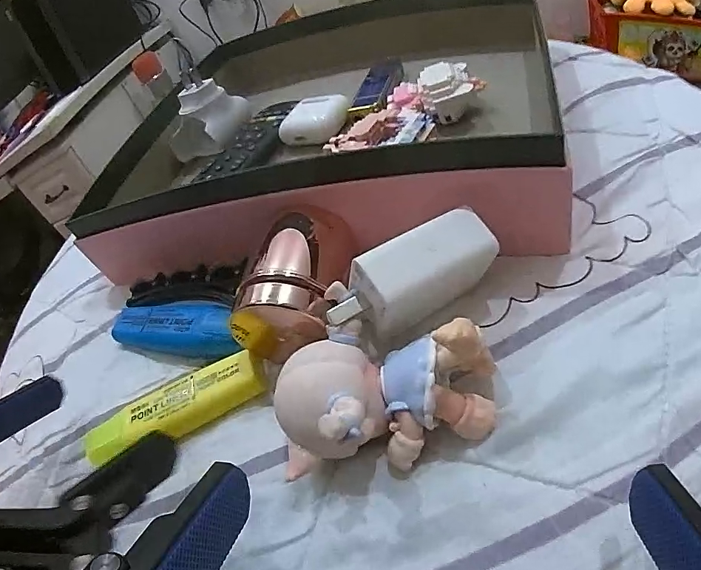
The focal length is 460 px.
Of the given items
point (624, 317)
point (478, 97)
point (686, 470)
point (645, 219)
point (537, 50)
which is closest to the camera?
point (686, 470)

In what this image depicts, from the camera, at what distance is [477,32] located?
309 mm

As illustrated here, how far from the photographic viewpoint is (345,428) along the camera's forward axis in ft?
0.442

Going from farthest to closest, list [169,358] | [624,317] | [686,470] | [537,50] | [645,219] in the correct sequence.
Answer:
[537,50], [169,358], [645,219], [624,317], [686,470]

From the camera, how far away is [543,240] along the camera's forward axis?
0.174 metres

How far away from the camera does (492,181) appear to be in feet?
0.526

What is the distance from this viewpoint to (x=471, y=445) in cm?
14.0

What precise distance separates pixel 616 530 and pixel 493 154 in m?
0.133

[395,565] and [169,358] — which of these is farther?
[169,358]

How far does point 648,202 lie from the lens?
17.6 cm

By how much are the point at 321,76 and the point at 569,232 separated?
11.03 inches

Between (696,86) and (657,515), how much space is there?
1.029 meters

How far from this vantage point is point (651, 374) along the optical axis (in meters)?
0.131

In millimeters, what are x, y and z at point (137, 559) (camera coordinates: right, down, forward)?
(-44, 50, 70)

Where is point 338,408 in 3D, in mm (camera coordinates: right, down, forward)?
(-4, 37, 135)

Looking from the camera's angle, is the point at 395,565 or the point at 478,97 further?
the point at 478,97

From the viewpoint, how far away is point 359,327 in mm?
156

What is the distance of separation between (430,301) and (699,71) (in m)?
1.006

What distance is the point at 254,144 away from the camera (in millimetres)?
288

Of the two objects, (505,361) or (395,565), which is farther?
(505,361)

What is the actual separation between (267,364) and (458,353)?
3.59 inches

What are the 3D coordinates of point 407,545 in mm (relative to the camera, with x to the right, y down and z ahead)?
(15, 82, 126)

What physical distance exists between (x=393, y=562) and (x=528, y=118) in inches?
9.41
